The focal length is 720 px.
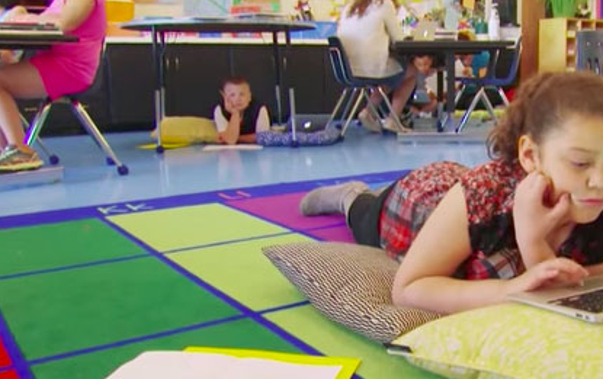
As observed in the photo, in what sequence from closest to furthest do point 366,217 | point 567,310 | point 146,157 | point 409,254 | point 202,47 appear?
point 567,310, point 409,254, point 366,217, point 146,157, point 202,47

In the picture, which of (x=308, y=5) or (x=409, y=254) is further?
(x=308, y=5)

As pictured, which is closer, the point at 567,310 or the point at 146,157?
the point at 567,310

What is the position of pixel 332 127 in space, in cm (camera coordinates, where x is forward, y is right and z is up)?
(471, 20, 41)

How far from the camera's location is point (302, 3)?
6.01m

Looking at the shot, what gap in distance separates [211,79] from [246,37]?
52cm

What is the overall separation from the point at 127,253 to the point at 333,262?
66 cm

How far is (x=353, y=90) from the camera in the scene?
4892mm

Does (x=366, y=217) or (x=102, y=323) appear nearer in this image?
(x=102, y=323)

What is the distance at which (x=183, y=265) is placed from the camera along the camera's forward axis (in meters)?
1.76

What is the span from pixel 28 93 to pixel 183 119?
1.37m

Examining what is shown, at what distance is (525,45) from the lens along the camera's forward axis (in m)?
6.41

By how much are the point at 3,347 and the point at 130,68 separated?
415 centimetres

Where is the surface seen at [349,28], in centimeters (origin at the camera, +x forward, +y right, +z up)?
(446, 30, 100)

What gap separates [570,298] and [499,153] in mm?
288

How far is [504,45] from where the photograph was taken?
422cm

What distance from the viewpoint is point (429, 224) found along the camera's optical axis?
122 centimetres

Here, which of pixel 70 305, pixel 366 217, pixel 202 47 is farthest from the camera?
pixel 202 47

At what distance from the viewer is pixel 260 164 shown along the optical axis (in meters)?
3.52

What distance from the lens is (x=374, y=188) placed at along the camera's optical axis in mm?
2805

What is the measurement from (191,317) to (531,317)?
656mm

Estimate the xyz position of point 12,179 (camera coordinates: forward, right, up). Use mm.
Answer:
(2908, -1148, 41)

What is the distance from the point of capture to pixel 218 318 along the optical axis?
1373mm
